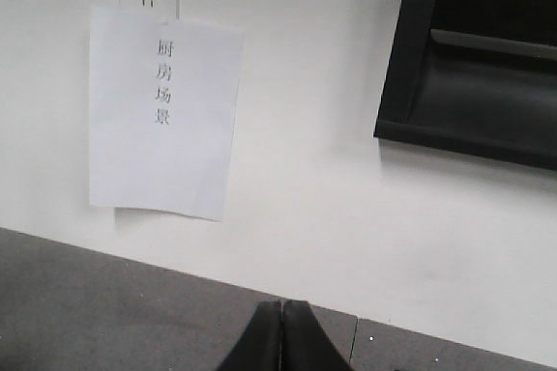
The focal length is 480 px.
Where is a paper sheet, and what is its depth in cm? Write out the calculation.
Pixel: (162, 79)
Edges: (147, 208), (167, 24)
Apparent span = √((167 - 147)² + (208 - 24)²) = 185 px
True span ≈ 27.5 cm
Depth = focal length × true span / apparent span = 480 × 27.5 / 185 = 71.4 cm
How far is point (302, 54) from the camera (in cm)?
63.4
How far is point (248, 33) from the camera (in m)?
0.64
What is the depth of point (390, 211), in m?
0.69
